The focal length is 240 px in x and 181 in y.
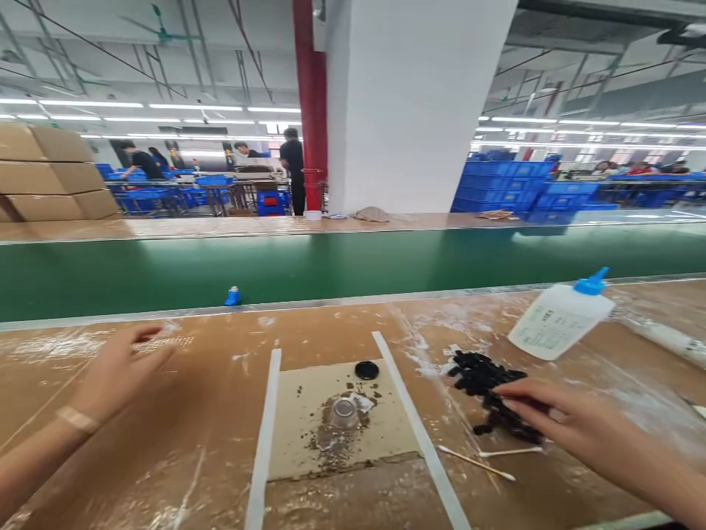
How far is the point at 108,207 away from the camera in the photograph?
5.465 ft

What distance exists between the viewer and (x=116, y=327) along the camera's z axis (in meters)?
0.424

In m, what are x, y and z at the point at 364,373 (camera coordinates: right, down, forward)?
(0.016, 0.212, 0.344)

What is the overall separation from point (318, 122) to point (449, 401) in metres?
2.123

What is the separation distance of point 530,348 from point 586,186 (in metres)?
2.357

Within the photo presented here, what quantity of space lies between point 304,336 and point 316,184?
1768mm

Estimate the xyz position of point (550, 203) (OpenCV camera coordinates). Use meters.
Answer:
(1.580, -0.652, 2.000)

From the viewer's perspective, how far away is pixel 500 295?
23.04 inches

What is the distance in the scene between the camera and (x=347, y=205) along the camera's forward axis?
1.364 m

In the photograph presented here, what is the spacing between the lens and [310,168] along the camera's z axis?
180.8 cm

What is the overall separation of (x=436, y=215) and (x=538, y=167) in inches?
36.64

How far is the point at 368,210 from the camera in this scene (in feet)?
4.306

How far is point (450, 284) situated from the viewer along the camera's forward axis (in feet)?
5.740

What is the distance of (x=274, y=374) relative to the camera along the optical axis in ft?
1.103

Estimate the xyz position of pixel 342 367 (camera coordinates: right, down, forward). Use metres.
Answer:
(-0.017, 0.205, 0.351)

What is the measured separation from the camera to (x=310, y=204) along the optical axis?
1.967 meters
